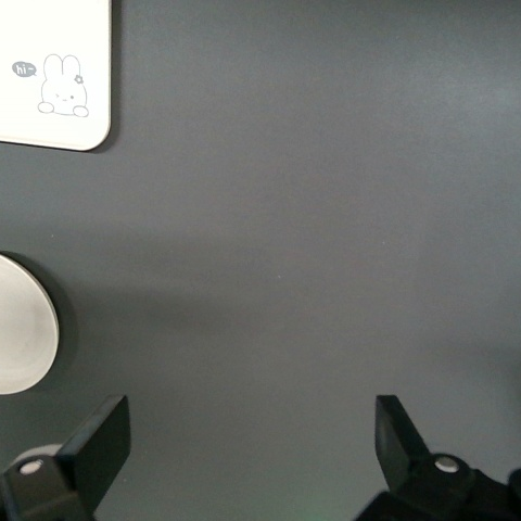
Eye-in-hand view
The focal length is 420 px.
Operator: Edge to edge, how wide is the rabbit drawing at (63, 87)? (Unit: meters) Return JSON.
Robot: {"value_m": 0.046}
